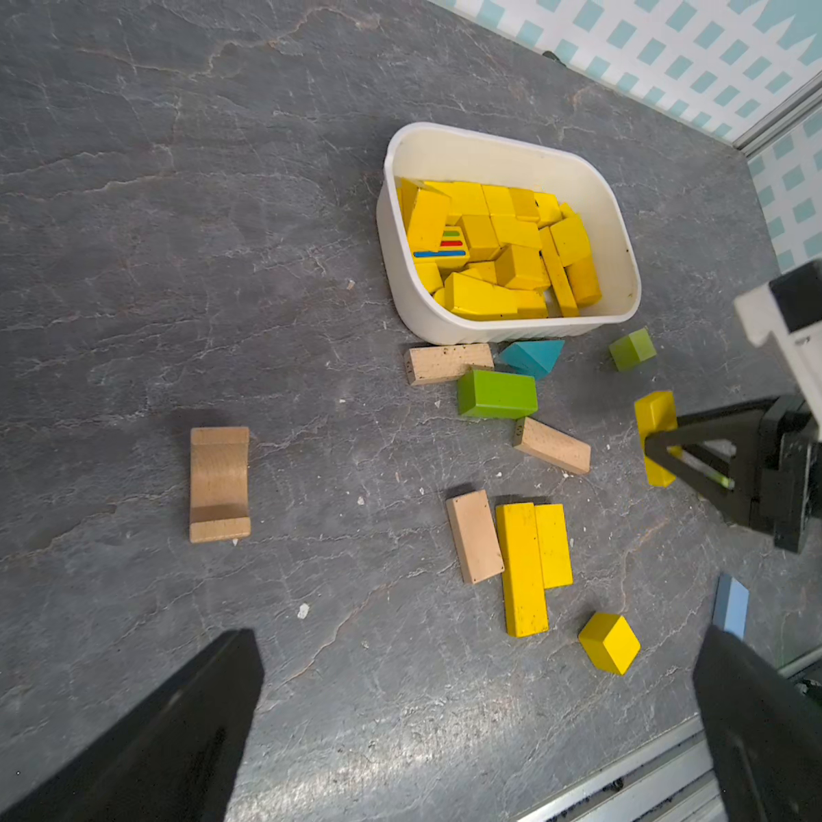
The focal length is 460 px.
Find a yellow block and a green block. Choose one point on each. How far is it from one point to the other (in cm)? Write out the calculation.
Yellow block: at (516, 518), depth ≈ 36.1 cm
Green block: at (497, 395), depth ≈ 36.5 cm
Gap across the image ≈ 9.1 cm
Depth gap = 36.5 − 36.1 = 0.4 cm
Total distance = √(gap across the image² + depth gap²) = √(9.1² + 0.4²) = 9.1 cm
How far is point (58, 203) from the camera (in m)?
0.279
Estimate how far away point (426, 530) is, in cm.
33.7
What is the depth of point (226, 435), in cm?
26.3
